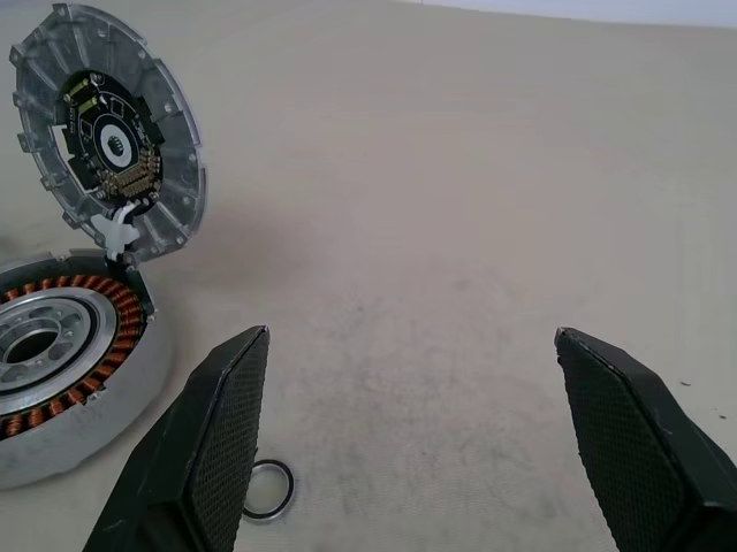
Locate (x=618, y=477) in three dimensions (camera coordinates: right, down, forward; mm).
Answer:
(44, 35, 77)

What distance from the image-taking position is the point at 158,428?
71mm

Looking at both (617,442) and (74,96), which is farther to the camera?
(74,96)

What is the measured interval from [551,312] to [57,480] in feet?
0.663

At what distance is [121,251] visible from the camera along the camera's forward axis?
0.608 ft

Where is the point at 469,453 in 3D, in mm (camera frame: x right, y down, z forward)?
(37, 61, 154)

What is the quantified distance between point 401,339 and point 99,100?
146 millimetres

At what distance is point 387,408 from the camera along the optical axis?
0.168 metres

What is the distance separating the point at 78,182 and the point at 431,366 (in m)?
0.162

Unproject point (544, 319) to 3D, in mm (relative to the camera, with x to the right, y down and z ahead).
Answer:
(81, 20, 200)

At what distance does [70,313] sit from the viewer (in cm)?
17.2

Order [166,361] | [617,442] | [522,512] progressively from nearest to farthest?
[617,442] < [522,512] < [166,361]

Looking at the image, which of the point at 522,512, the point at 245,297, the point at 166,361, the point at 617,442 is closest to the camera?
the point at 617,442

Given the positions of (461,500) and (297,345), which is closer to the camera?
(461,500)

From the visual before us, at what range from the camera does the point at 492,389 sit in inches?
6.81

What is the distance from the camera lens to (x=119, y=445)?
0.161m

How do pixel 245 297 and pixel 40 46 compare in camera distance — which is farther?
pixel 245 297

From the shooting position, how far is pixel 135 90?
0.496 ft

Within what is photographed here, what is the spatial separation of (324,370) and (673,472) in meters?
0.131

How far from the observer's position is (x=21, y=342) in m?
0.169

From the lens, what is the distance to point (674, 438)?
6.7 centimetres

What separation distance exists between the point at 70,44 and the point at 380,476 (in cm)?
17.8

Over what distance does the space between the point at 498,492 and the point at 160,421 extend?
114 mm
